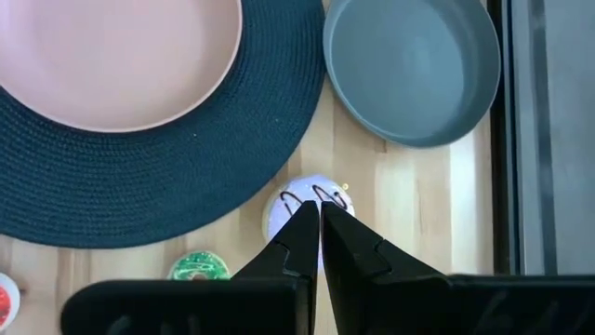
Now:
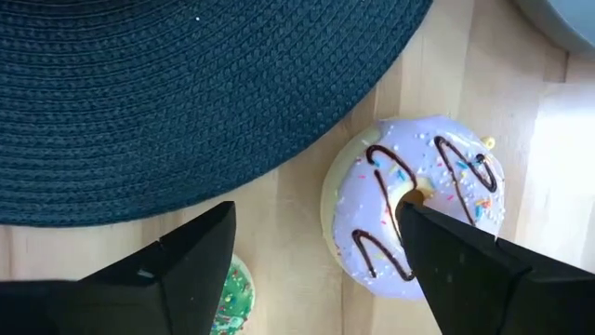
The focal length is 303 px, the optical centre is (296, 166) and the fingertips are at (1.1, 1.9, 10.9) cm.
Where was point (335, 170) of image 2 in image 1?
[267, 206]
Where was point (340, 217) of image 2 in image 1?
[270, 225]
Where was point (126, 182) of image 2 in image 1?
[157, 220]
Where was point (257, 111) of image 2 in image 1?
[226, 179]
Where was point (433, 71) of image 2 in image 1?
[317, 151]
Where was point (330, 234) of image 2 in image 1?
[266, 233]
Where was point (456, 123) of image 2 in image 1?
[326, 177]
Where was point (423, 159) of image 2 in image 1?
[308, 196]
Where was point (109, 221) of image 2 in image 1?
[147, 242]
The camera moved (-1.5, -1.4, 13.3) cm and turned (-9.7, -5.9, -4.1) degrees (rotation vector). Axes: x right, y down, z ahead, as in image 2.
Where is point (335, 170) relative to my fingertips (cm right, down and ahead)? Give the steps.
In image 1: (267, 206)
Lens distortion: small
Corrected for the turn = (267, 206) rotated by (9.7, 5.9, 4.1) degrees = (298, 153)
Disparity in x = 298 - 335 = -37 px
Pixels from centre = 298 - 296 = 2 px
Depth = (focal length × move right - pixels from centre × move ahead) / disparity = (303 × (-1.5) - 2 × 13.3) / (-37) = (-454.5 - 26.6) / (-37) = -481.1 / (-37) = 13.0 cm
Right of the camera = (x - centre x) × depth / focal length = (335 - 296) × 13.0 / 303 = 1.7 cm
Down from the camera = (y - centre y) × depth / focal length = (170 - 166) × 13.0 / 303 = 0.2 cm
Offset = (right, down, depth) - fingertips = (1.7, 0.2, 13.0) - (1.1, 1.9, 10.9) = (0.6, -1.7, 2.1) cm
Between the fingers? no
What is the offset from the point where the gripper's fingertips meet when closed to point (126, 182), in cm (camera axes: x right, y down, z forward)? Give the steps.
In image 1: (157, 220)
Lens distortion: small
Corrected for the turn = (157, 220) rotated by (9.7, 5.9, 4.1) degrees = (193, 159)
Disparity in x = 193 - 126 = 67 px
Pixels from centre = 193 - 296 = -103 px
Depth = (focal length × move right - pixels from centre × move ahead) / disparity = (303 × (-1.5) - (-103) × 13.3) / 67 = (-454.5 - (-1369.9)) / 67 = 915.4 / 67 = 13.7 cm
Right of the camera = (x - centre x) × depth / focal length = (126 - 296) × 13.7 / 303 = -7.7 cm
Down from the camera = (y - centre y) × depth / focal length = (182 - 166) × 13.7 / 303 = 0.7 cm
Offset = (right, down, depth) - fingertips = (-7.7, 0.7, 13.7) - (1.1, 1.9, 10.9) = (-8.8, -1.2, 2.8) cm
Between the fingers? no
